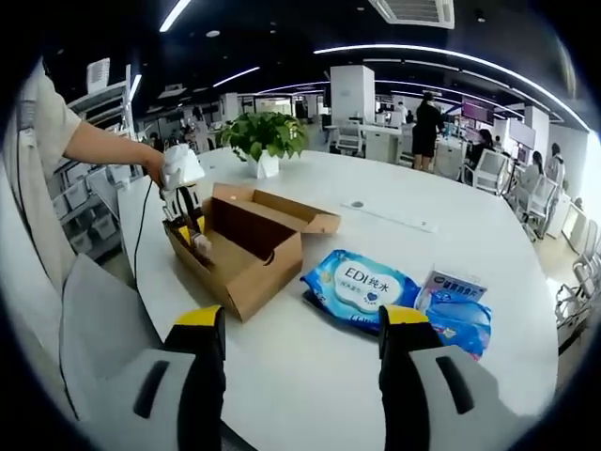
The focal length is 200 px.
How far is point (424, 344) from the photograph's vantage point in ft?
0.20

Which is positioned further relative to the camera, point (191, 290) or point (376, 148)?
point (376, 148)

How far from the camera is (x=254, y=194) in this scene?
59.8cm

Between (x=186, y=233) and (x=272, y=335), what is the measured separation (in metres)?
0.26

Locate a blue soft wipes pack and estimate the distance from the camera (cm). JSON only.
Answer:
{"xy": [362, 286], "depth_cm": 28.2}

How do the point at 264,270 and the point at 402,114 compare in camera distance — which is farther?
the point at 402,114

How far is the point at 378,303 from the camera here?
253mm

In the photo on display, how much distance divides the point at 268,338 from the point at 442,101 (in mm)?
6649

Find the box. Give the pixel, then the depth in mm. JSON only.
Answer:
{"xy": [250, 254], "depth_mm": 413}

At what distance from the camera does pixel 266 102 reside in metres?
5.45

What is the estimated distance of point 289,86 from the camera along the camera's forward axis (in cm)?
517.1

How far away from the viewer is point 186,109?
15.536ft

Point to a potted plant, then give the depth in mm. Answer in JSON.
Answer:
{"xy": [265, 137], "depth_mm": 717}

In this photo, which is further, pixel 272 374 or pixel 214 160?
pixel 214 160

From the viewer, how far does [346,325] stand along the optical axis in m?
0.26

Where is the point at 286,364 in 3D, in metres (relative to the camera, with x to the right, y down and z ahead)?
(-0.019, 0.190, 0.214)

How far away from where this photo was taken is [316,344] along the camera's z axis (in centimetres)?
24.0

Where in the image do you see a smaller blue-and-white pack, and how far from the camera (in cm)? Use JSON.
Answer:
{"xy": [457, 315], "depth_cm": 18.3}

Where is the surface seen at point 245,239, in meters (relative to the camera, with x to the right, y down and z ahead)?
(-0.126, 0.039, 0.434)

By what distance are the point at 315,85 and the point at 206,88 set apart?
3.53m

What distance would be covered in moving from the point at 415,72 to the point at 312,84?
3.20m
